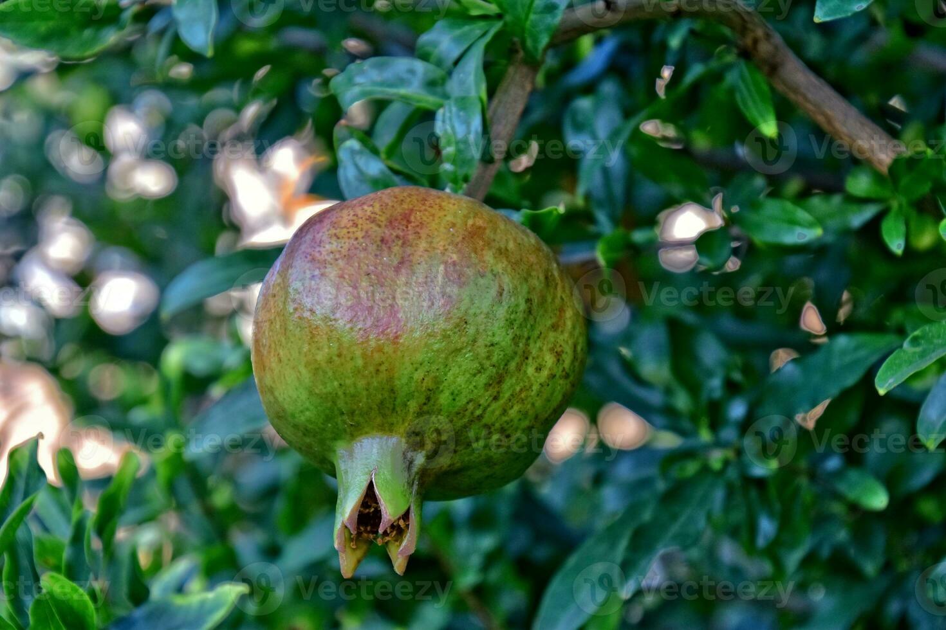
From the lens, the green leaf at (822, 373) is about 0.42m away.
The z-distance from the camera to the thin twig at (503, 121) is 0.36m.
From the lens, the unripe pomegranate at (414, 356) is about 0.31m away.
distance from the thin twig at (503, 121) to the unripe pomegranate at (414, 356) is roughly 0.08m
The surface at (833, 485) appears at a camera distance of 0.43m.
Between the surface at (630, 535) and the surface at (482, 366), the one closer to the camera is the surface at (482, 366).
